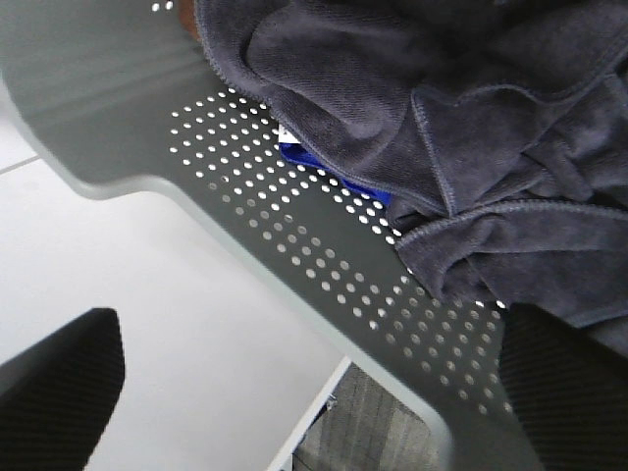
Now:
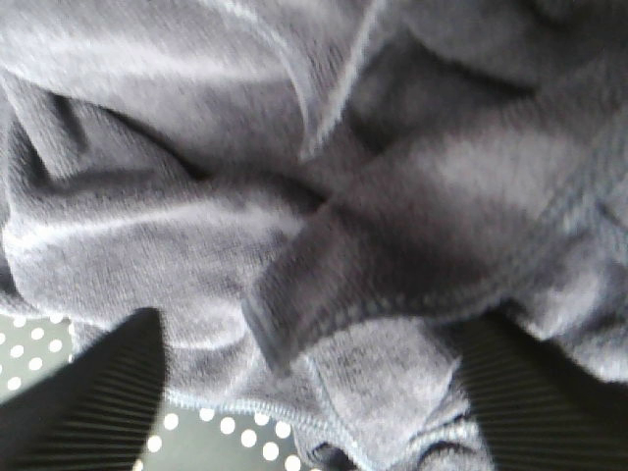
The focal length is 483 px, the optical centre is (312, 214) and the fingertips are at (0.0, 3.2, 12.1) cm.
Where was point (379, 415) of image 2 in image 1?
[471, 173]
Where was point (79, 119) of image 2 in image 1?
out of view
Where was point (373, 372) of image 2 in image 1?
[472, 150]
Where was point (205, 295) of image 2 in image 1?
[369, 97]
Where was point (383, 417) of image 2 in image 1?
[473, 174]
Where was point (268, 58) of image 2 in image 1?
out of view
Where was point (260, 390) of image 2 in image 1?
[374, 173]
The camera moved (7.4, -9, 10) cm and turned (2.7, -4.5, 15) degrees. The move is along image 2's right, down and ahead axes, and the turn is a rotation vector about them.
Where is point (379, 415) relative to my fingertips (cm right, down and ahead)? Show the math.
Same point in image 1: (471, 173)
Lens distortion: small
Corrected for the turn = (471, 173) rotated by (-2.7, 4.5, -15) degrees = (499, 149)
Parallax in y = 149 − 415 = -266 px
Pixels from centre = 149 − 214 = -65 px
Depth = (focal length × move down − pixels from centre × move ahead) / parallax = (483 × (-9) − (-65) × 10) / (-266) = (-4347 − (-650)) / (-266) = -3697 / (-266) = 13.9 cm
Right of the camera = (x − centre x) × depth / focal length = (379 − 312) × 13.9 / 483 = 1.9 cm
Down from the camera = (y − centre y) × depth / focal length = (415 − 214) × 13.9 / 483 = 5.8 cm
Offset = (right, down, depth) − fingertips = (1.9, 5.8, 13.9) − (0.0, 3.2, 12.1) = (1.9, 2.6, 1.8) cm
Is that point where the fingertips would close? no
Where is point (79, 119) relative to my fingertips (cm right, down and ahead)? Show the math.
Same point in image 1: out of view, so can't triangulate
Depth ≈ 14.8 cm
Right of the camera = (x − centre x) × depth / focal length = (79 − 312) × 14.8 / 483 = -7.1 cm
Down from the camera = (y − centre y) × depth / focal length = (119 − 214) × 14.8 / 483 = -2.9 cm
Offset = (right, down, depth) − fingertips = (-7.1, -2.9, 14.8) − (0.0, 3.2, 12.1) = (-7.1, -6.1, 2.7) cm
Is that point where the fingertips would close? no
